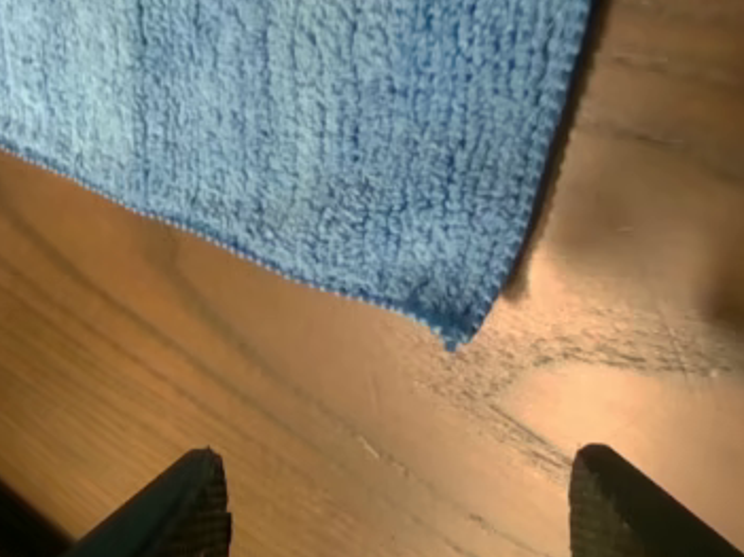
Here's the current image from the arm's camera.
For the fingers to line up with the blue cloth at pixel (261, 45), the hand should shift 26 mm left.
Viewed through the wrist-mounted camera, the blue cloth is displaced vertically from the gripper's boresight by 50 mm up.
The distance between the lens and the blue cloth is 140 mm.
